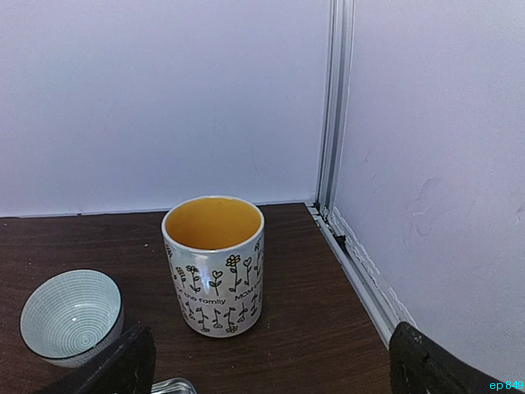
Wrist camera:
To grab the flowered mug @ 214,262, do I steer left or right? left
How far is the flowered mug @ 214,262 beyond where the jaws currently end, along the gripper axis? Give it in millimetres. 101 mm
